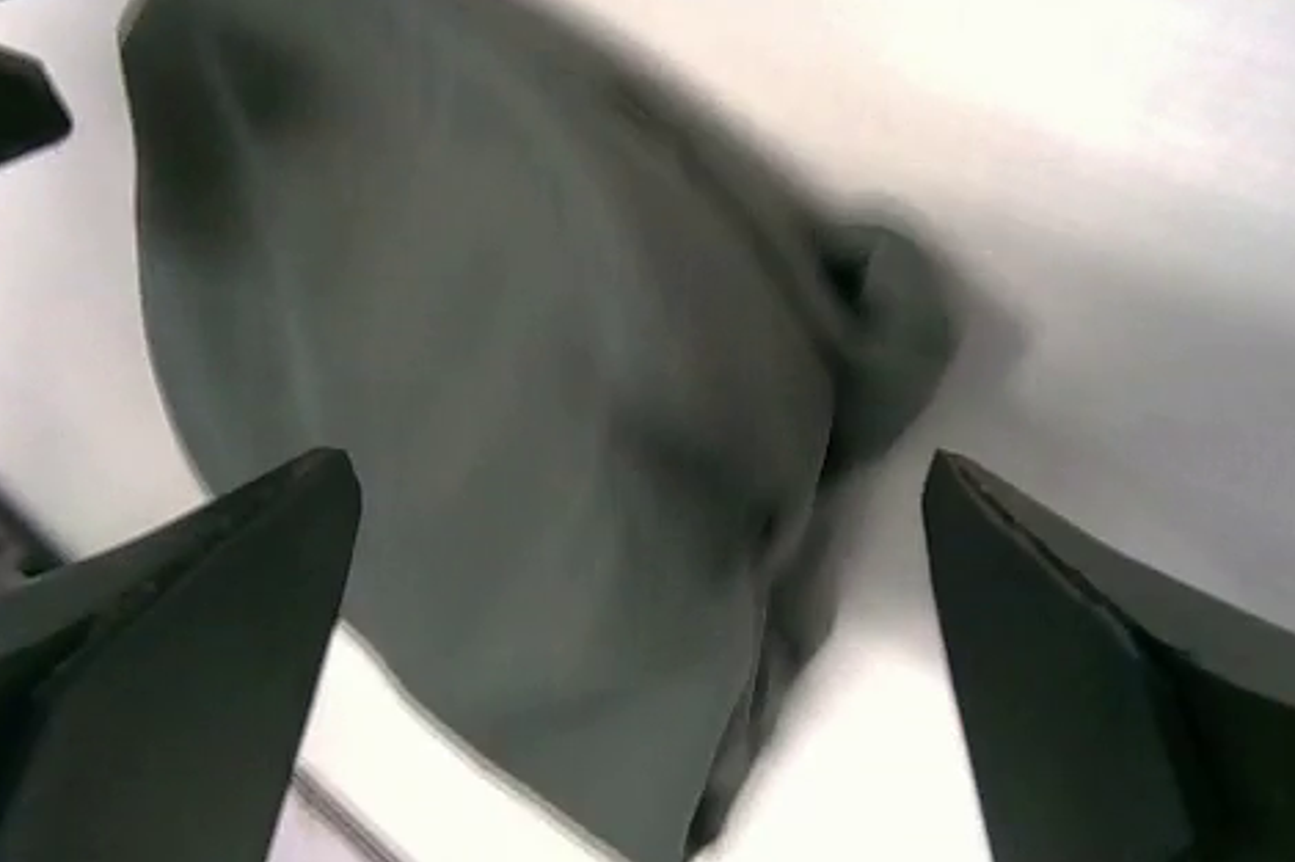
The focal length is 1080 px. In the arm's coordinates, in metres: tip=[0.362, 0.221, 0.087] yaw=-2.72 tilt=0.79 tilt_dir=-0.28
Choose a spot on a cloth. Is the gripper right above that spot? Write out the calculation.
Cloth: at (458, 249)
Where the gripper would land: (818, 365)
Error right in the picture ≈ -0.076 m
Error up in the picture ≈ 0.008 m
Picture right, in the arm's axes = (cos(yaw), sin(yaw)) = (cos(-2.72), sin(-2.72)) = (-0.912, -0.409)
Picture up, in the arm's axes = (-sin(yaw), cos(yaw)) = (0.409, -0.912)
Move = error right × picture right + error up × picture up = -0.076 × (-0.912, -0.409) + 0.008 × (0.409, -0.912) = (0.073, 0.024) m
Target = tip + move = (0.362, 0.221) + (0.073, 0.024) = (0.435, 0.245) m
Distance to move = √(0.073² + 0.024²) = 0.077 m
Lined up (within 0.02 m)? 0.077 ≥ 0.02, so no
